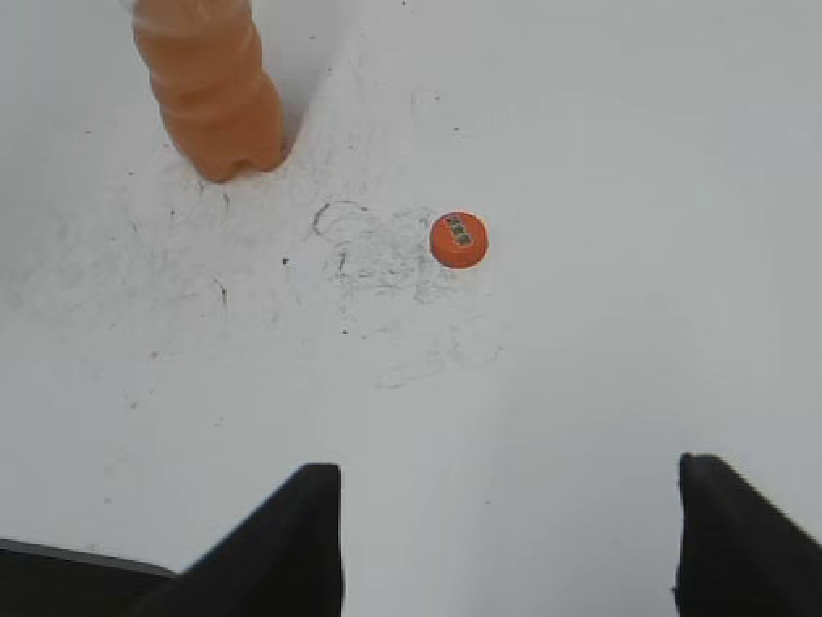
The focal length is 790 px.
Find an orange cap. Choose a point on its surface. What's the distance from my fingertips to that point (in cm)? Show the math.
Where the fingertips would meet: at (514, 525), depth ~ 12.1 cm
Orange cap: at (458, 234), depth ~ 40.4 cm
Forward = object depth - fingertip depth = 40.4 - 12.1 = 28.3 cm
Right of the fingertips ~ -3.1 cm
Down from the fingertips ~ -8.9 cm
Distance = sqrt(forward**2 + right**2 + down**2) = sqrt(28.3**2 + (-3.1)**2 + (-8.9)**2) = 29.8 cm
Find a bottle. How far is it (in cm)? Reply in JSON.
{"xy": [199, 47], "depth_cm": 35.4}
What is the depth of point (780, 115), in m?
0.477
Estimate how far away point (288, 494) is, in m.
0.105
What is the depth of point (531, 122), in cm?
46.8
